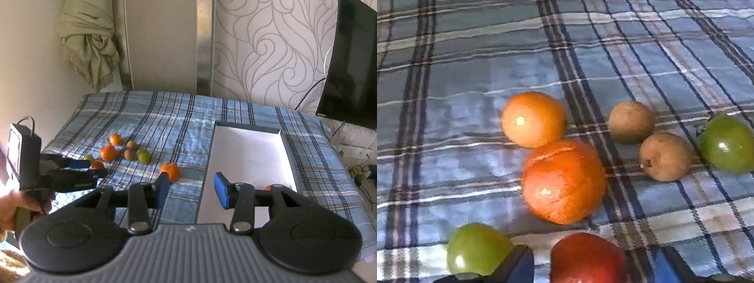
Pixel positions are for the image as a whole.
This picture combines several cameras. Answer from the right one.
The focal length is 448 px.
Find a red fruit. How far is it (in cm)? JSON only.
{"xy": [589, 273], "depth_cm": 13.3}
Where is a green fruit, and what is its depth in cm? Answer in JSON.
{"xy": [474, 251], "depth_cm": 16.8}
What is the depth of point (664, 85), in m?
0.290
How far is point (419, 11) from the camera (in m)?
0.365
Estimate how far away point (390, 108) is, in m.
0.272
